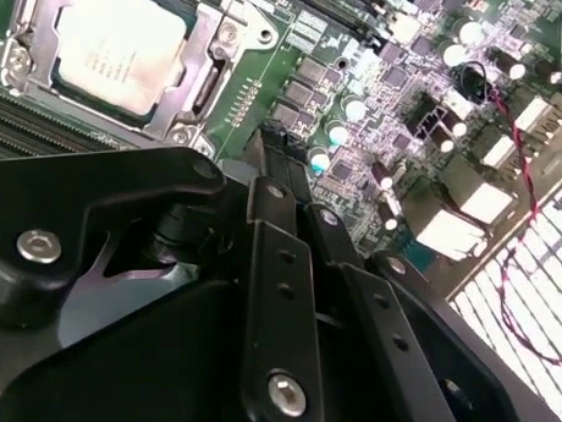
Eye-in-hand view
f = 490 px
Of the surface at (x=281, y=64) and the surface at (x=43, y=234), the more remote from the camera is the surface at (x=281, y=64).
A straight line from the surface at (x=53, y=86) to the surface at (x=177, y=335) would be 5.9 inches long.
Of the surface at (x=254, y=241) and the surface at (x=376, y=171), the one nearer the lens is the surface at (x=254, y=241).
Along the camera's viewing axis, the surface at (x=177, y=335) is 2.9 inches out.
